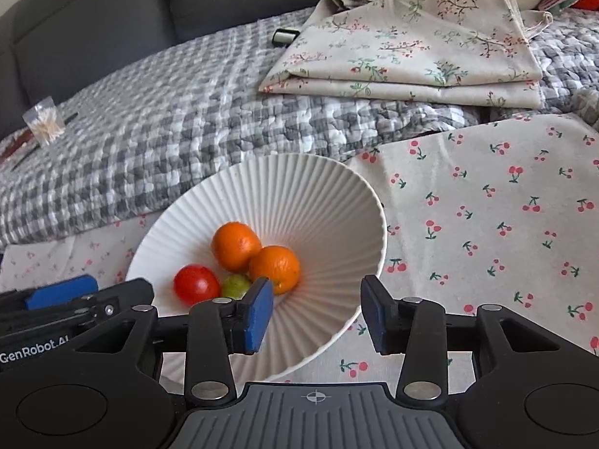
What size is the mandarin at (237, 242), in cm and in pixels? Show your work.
True size: about 3.8 cm
Edge pixels: (221, 266), (248, 226)
Apparent size = sqrt((248 - 221)^2 + (266 - 226)^2) = 48 px
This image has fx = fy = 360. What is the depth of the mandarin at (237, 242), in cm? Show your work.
Distance = focal length * true size / apparent size = 360 * 3.8 / 48 = 28.5 cm
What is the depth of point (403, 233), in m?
0.281
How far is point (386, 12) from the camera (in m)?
0.454
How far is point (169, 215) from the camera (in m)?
0.323
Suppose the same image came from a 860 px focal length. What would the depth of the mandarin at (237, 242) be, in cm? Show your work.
Distance = focal length * true size / apparent size = 860 * 3.8 / 48 = 68.1 cm
